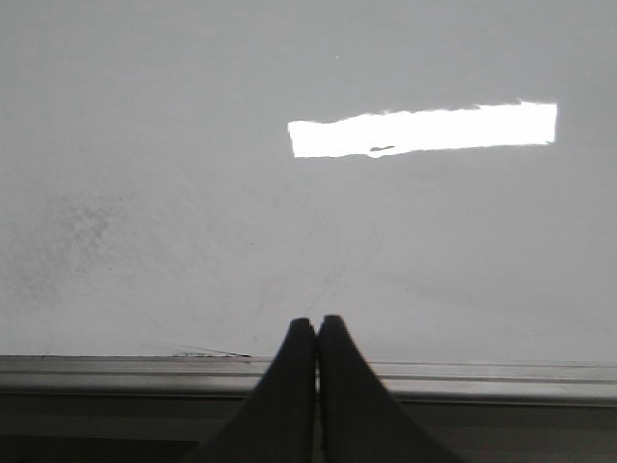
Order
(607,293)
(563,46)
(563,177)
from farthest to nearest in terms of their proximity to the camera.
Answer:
(563,46)
(563,177)
(607,293)

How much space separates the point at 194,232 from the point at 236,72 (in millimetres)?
118

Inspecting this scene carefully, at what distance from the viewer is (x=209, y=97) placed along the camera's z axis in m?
0.35

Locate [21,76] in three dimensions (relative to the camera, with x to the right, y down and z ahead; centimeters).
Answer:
(-22.0, -11.9, 38.3)

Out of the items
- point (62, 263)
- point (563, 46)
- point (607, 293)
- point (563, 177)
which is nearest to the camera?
point (607, 293)

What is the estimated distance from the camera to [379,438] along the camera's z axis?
6.8cm

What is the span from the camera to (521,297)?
0.27 meters

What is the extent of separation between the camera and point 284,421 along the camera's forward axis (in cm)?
7.3

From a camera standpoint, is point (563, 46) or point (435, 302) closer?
point (435, 302)

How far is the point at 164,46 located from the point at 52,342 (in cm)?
21.9

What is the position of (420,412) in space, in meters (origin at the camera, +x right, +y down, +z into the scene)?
(0.062, 0.100, 0.276)

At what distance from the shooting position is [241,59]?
0.35m

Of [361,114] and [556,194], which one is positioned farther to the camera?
[361,114]

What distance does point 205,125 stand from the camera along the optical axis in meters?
0.34

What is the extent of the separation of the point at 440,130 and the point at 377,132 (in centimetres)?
3.9

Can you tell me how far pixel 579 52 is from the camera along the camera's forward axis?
1.000 ft

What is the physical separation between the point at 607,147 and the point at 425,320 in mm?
147

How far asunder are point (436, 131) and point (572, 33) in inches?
4.17

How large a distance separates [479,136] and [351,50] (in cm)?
10.6

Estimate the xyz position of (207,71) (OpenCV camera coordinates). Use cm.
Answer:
(-7.2, -11.5, 35.4)

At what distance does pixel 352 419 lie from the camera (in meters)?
0.07

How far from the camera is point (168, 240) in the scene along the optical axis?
323 millimetres

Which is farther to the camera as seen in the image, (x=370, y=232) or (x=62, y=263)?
(x=62, y=263)
